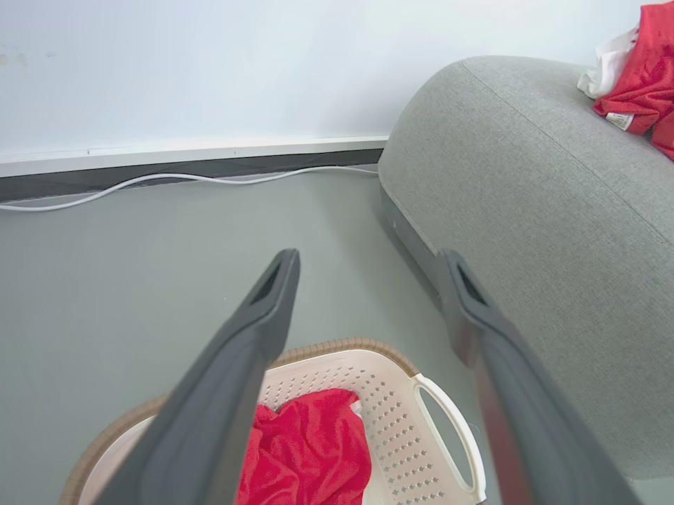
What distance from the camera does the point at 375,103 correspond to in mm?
584

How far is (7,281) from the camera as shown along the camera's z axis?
358 mm

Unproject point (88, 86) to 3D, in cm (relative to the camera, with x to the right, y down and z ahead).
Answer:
(-27.7, -18.5, 37.9)

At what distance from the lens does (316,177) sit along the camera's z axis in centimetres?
61.2

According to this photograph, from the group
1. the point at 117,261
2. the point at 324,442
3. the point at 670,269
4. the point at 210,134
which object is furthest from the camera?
the point at 210,134

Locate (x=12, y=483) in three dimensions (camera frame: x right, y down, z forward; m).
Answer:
(-0.260, 0.185, 0.272)

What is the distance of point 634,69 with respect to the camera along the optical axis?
29.9 cm

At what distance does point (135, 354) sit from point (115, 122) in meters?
0.28

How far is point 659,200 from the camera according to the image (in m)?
0.28

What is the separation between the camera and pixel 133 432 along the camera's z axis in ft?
0.74

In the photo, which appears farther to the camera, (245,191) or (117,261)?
(245,191)

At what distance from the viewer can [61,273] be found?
0.38m

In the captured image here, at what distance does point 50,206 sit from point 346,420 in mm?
428

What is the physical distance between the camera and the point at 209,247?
1.508ft

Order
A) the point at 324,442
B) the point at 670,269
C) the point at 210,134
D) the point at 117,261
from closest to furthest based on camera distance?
the point at 670,269 < the point at 324,442 < the point at 117,261 < the point at 210,134

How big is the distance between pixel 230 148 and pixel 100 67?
183 millimetres

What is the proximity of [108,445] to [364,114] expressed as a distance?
555 millimetres

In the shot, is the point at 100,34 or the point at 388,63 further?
the point at 388,63

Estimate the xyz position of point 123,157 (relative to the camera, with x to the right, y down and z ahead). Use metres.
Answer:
(-0.279, -0.124, 0.453)

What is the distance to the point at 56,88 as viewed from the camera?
0.37 meters

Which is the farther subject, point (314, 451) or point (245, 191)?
point (245, 191)

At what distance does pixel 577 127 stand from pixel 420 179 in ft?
0.59

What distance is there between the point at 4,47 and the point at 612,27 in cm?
101.2
